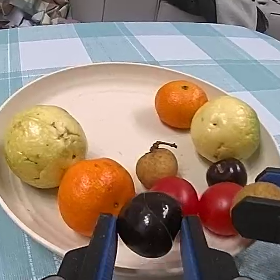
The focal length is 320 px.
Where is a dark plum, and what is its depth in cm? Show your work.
Position in the image: (226, 171)
Opposite edges: (207, 172), (246, 172)
Size in the image = 246 - 207 = 39 px
Physical size ≈ 2.5 cm
Depth = focal length · physical size / size in the image = 320 · 2.5 / 39 = 20.5 cm
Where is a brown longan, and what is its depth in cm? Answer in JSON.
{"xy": [261, 190], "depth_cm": 13.8}
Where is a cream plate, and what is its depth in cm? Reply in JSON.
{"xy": [105, 90], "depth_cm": 27.1}
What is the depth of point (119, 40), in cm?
39.0
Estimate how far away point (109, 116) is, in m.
0.250
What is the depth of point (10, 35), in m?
0.367
